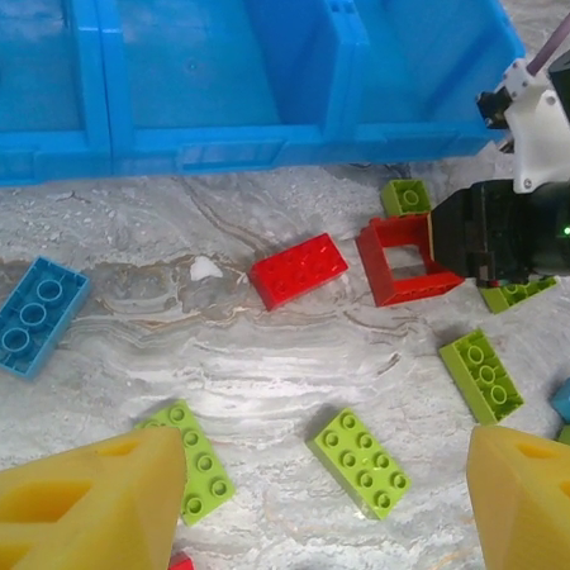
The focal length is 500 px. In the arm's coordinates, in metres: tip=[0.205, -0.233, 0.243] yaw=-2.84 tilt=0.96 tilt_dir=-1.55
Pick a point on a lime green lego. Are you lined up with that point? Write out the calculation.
Lime green lego: pixel (370, 475)
Going straight down, the gripper lands at: (182, 494)
Offset right in the image ≈ 0.108 m
Offset up in the image ≈ 0.011 m
Image right, in the arm's axes = (cos(yaw), sin(yaw)) = (cos(-2.84), sin(-2.84)) = (-0.955, -0.297)
Image up, in the arm's axes = (-sin(yaw), cos(yaw)) = (0.297, -0.955)
Move = offset right × image right + offset up × image up = 0.108 × (-0.955, -0.297) + 0.011 × (0.297, -0.955) = (-0.100, -0.043) m
Target = tip + move = (0.205, -0.233) + (-0.100, -0.043) = (0.105, -0.276) m
Distance to move = √((-0.100)² + (-0.043)²) = 0.109 m
Lined up (within 0.02 m)? 0.109 ≥ 0.02, so no
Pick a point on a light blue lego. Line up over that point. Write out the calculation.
Light blue lego: pixel (22, 336)
Going straight down, the gripper lands at: (182, 494)
Offset right in the image ≈ -0.099 m
Offset up in the image ≈ 0.077 m
Image right, in the arm's axes = (cos(yaw), sin(yaw)) = (cos(-2.84), sin(-2.84)) = (-0.955, -0.297)
Image up, in the arm's axes = (-sin(yaw), cos(yaw)) = (0.297, -0.955)
Move = offset right × image right + offset up × image up = -0.099 × (-0.955, -0.297) + 0.077 × (0.297, -0.955) = (0.117, -0.044) m
Target = tip + move = (0.205, -0.233) + (0.117, -0.044) = (0.322, -0.277) m
Distance to move = √(0.117² + (-0.044)²) = 0.125 m
Lined up before the move (within 0.02 m)? 0.125 ≥ 0.02, so no
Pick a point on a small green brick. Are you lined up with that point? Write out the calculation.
Small green brick: pixel (404, 196)
Going straight down, the gripper lands at: (182, 494)
Offset right in the image ≈ 0.145 m
Offset up in the image ≈ 0.220 m
Image right, in the arm's axes = (cos(yaw), sin(yaw)) = (cos(-2.84), sin(-2.84)) = (-0.955, -0.297)
Image up, in the arm's axes = (-sin(yaw), cos(yaw)) = (0.297, -0.955)
Move = offset right × image right + offset up × image up = 0.145 × (-0.955, -0.297) + 0.220 × (0.297, -0.955) = (-0.073, -0.253) m
Target = tip + move = (0.205, -0.233) + (-0.073, -0.253) = (0.132, -0.486) m
Distance to move = √((-0.073)² + (-0.253)²) = 0.263 m
Lined up (within 0.02 m)? 0.263 ≥ 0.02, so no
